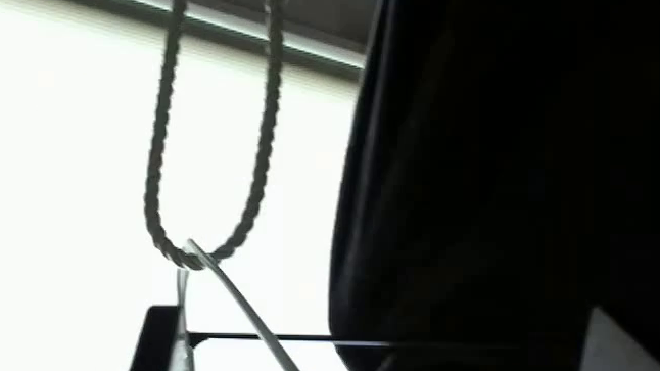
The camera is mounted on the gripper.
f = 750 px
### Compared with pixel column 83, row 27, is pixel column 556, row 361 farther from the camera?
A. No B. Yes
A

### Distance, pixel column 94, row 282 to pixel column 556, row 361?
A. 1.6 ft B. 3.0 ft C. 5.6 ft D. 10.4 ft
B

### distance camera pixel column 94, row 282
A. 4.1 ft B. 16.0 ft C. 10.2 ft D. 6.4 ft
A

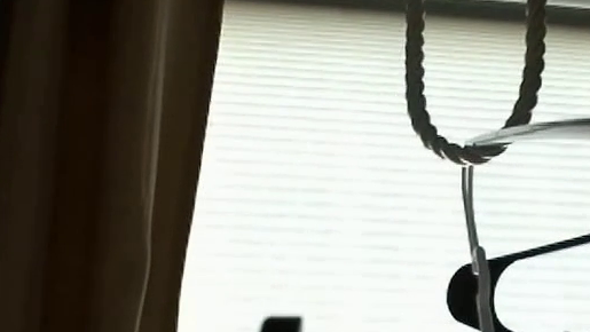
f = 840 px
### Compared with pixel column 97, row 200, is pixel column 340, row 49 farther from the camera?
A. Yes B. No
A

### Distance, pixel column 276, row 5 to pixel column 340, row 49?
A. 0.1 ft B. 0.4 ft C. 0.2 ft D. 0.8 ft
B

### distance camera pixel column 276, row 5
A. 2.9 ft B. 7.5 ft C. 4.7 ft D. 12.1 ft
C

